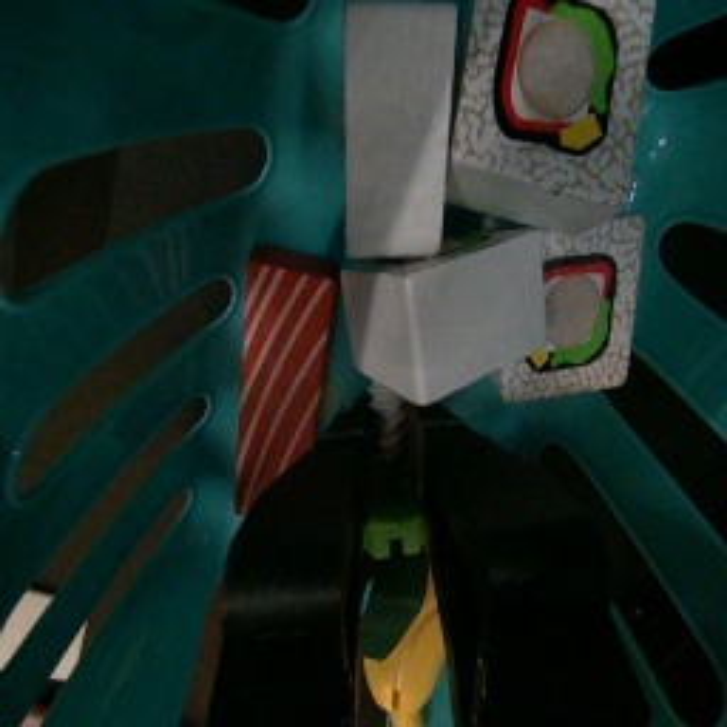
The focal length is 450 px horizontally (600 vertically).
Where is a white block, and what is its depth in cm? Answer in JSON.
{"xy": [398, 58], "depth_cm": 9.5}
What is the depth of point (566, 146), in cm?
10.3
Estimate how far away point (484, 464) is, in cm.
9.4
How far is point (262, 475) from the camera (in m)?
0.155
